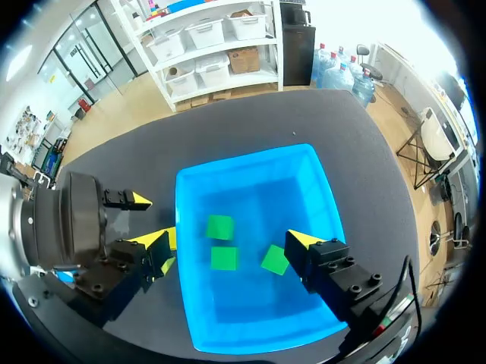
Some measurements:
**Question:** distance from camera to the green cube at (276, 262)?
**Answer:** It's 15.8 centimeters away.

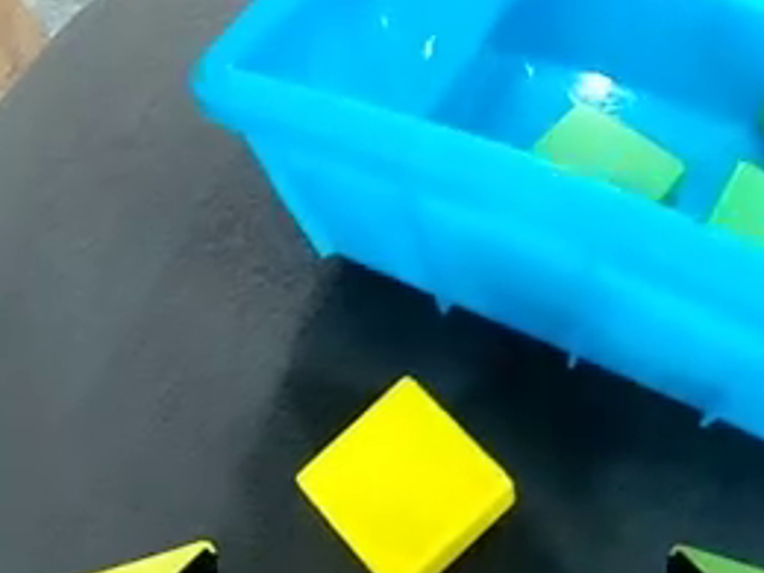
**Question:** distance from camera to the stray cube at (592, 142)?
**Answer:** It's 13.0 centimeters away.

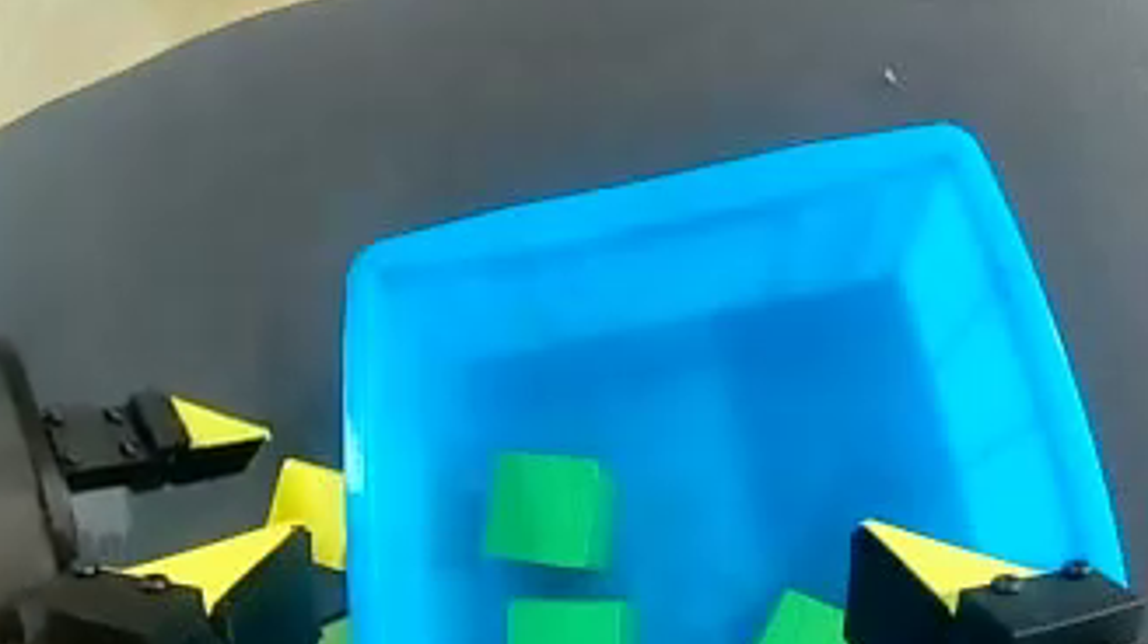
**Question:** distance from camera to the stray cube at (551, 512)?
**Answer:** It's 18.9 centimeters away.

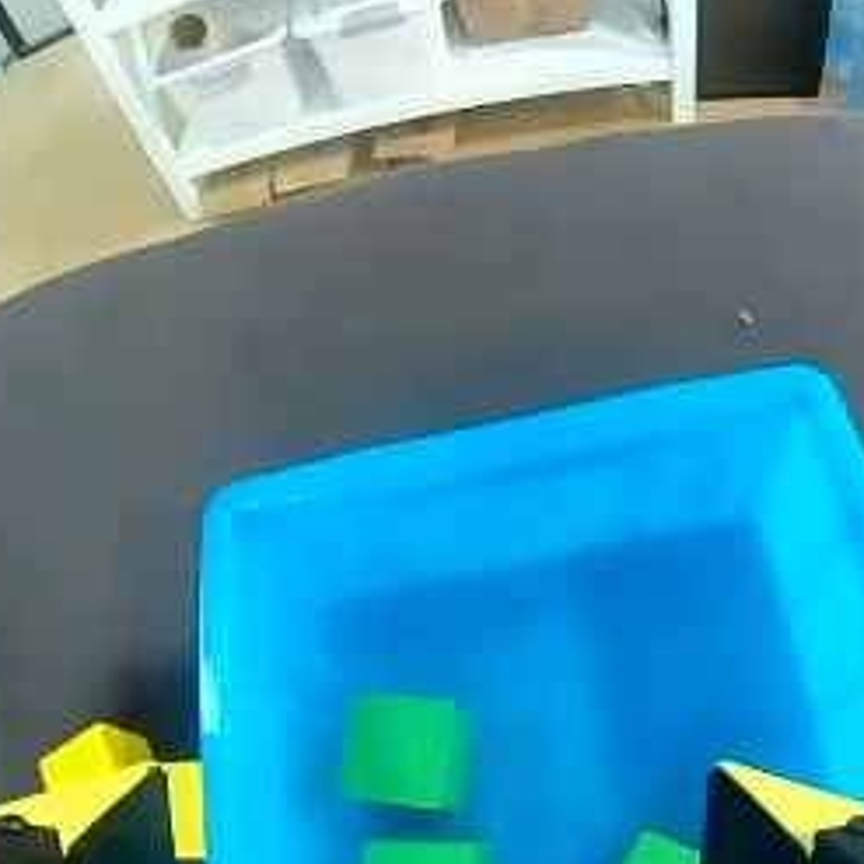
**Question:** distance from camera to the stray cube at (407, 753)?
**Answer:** It's 18.9 centimeters away.

